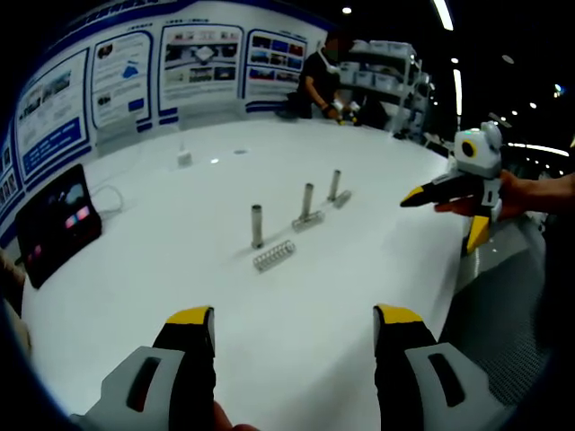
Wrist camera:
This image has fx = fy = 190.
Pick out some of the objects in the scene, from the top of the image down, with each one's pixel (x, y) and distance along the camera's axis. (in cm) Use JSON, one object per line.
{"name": "small white box", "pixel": [350, 65], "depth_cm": 209.1}
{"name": "white storage bin", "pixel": [347, 75], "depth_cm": 213.0}
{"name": "white storage bin", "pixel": [362, 78], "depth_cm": 198.9}
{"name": "white storage bin", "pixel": [384, 83], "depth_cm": 179.6}
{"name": "metal cylinder", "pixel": [309, 188], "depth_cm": 25.8}
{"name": "metal cylinder", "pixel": [332, 193], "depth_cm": 33.7}
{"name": "metal spring", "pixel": [313, 219], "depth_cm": 28.5}
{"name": "metal cylinder", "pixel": [257, 240], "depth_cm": 22.7}
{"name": "metal spring", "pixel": [275, 255], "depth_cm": 22.9}

